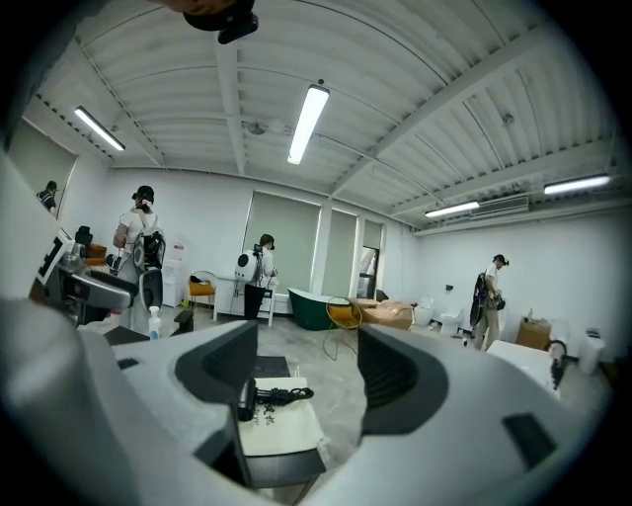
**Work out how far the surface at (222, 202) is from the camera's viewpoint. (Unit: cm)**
~268cm.

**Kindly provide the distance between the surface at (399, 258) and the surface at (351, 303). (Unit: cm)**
~219cm.

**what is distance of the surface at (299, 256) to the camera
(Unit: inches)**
~126in.

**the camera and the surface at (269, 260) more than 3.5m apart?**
No.

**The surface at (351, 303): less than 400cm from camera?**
Yes.

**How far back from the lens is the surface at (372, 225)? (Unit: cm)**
~379cm.

